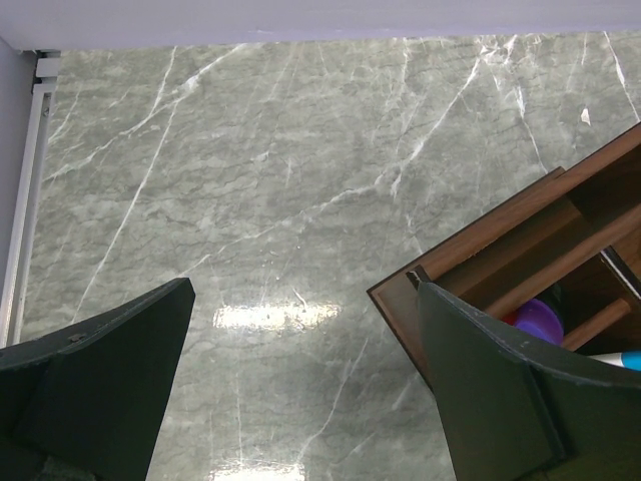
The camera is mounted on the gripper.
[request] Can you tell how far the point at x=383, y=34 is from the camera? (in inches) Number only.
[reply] 15
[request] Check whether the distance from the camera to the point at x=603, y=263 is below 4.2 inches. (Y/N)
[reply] N
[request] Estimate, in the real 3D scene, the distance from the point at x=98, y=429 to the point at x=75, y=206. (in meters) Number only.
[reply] 0.32
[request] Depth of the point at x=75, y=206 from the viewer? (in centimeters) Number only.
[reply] 35
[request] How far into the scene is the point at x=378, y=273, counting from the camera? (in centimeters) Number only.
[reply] 33
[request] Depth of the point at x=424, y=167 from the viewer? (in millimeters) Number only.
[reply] 349
